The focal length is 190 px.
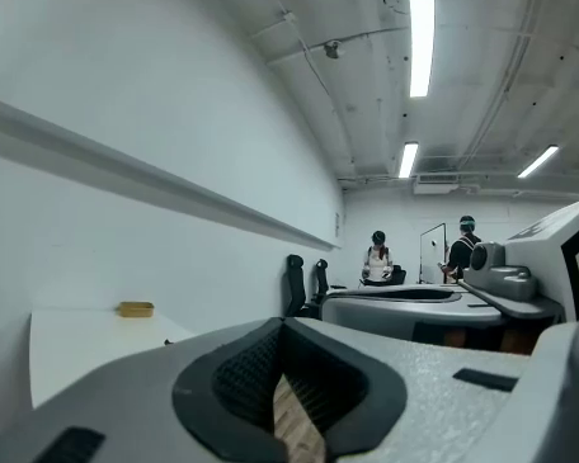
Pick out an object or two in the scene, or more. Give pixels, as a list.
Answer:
- white tabletop (89, 340)

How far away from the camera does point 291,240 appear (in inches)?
100.72

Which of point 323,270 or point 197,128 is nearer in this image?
point 197,128

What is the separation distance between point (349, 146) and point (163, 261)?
3375 mm

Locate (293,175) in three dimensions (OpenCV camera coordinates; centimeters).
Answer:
(5.7, -68.1, 227.5)

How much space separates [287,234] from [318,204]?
94.4 cm

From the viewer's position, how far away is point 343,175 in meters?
4.348

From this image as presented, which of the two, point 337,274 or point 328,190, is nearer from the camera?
point 328,190

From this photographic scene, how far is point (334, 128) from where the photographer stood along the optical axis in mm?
2854

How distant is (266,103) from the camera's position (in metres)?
1.697

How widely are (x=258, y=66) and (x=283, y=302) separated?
2.722 m

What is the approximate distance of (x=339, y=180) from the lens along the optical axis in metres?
4.596

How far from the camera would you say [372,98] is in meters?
2.258

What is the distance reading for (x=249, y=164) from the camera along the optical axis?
1490 millimetres

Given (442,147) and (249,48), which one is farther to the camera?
(442,147)

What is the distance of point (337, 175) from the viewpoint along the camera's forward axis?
4394mm

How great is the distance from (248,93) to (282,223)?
4.404 ft

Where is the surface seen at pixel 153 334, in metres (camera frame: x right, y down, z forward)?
(-0.560, 0.435, 0.637)
